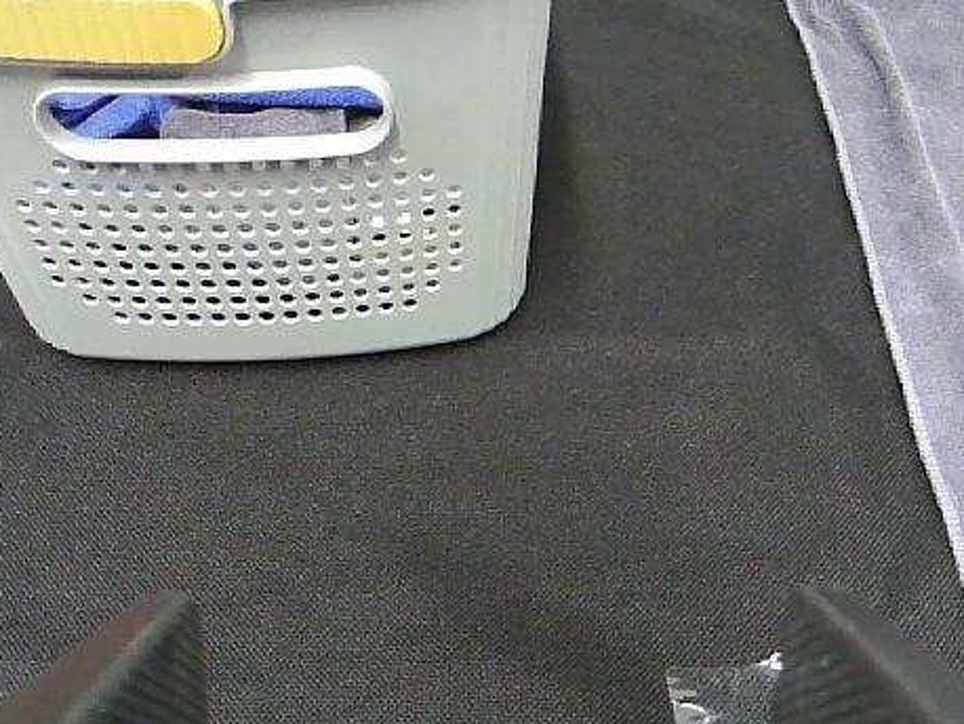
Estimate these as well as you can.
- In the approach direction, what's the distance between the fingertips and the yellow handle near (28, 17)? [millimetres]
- approximately 235 millimetres
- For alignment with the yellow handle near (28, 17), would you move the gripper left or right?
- left
